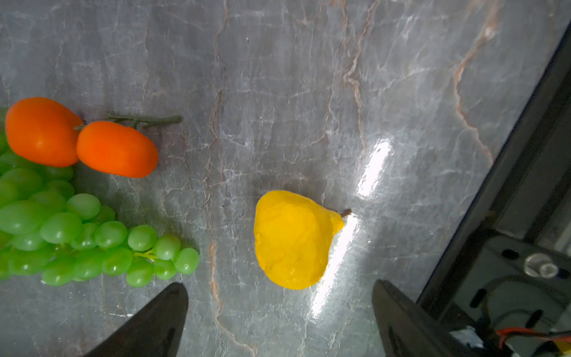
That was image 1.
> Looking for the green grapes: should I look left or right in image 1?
left
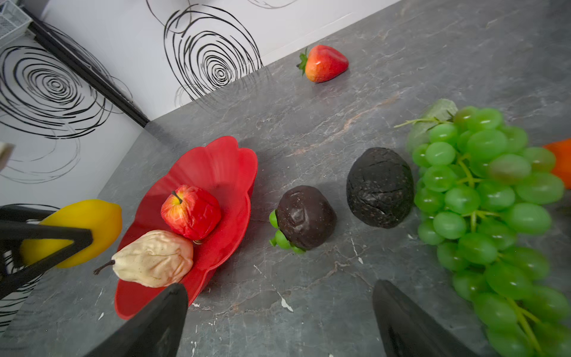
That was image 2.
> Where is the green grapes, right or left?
right
